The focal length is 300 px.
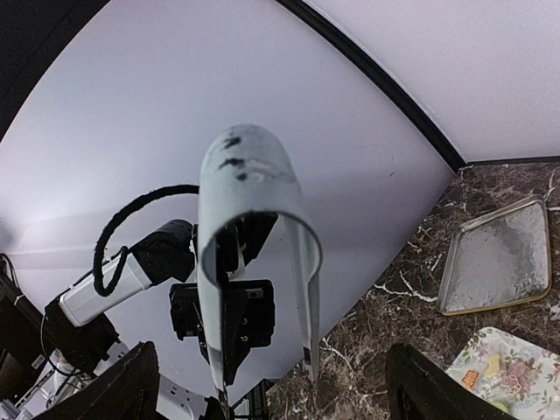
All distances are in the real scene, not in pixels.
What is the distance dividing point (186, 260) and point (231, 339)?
13.4 cm

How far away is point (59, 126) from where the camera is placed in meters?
0.569

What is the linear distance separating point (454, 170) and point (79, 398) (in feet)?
2.635

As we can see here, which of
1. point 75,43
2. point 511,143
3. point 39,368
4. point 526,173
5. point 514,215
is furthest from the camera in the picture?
point 39,368

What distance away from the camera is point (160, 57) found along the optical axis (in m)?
0.582

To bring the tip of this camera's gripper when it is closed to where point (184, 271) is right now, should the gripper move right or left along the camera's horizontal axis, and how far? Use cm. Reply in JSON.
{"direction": "left", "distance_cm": 10.3}

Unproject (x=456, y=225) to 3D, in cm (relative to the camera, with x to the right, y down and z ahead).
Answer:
(35.2, 2.8, 49.9)

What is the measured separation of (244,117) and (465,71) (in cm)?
44.9

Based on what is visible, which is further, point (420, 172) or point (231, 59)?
point (420, 172)

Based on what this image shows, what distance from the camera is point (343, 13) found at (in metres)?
0.534

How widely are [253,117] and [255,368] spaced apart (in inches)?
23.04

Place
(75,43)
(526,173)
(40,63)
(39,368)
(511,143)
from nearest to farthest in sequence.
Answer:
(526,173), (511,143), (75,43), (39,368), (40,63)

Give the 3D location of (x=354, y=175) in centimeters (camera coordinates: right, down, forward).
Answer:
(18.3, -7.8, 64.3)

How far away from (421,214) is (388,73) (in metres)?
0.342

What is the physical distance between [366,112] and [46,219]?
31.43 inches

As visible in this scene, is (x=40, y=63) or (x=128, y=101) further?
(x=40, y=63)

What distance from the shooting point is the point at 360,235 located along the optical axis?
654 millimetres

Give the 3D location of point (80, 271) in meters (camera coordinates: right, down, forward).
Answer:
(-0.454, 0.144, 0.601)

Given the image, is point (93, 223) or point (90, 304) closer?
point (90, 304)

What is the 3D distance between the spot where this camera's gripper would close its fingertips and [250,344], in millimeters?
202

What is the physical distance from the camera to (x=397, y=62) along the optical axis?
550mm

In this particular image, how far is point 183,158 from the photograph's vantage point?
606 mm

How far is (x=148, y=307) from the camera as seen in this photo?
2.057 feet

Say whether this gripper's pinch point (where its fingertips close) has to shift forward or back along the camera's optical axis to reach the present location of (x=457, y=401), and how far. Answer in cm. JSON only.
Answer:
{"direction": "back", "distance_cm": 3.9}

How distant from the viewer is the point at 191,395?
436 mm

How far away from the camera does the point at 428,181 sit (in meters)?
0.660

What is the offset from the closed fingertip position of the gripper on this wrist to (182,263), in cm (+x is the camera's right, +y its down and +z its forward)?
(-10.4, 0.9, 23.9)
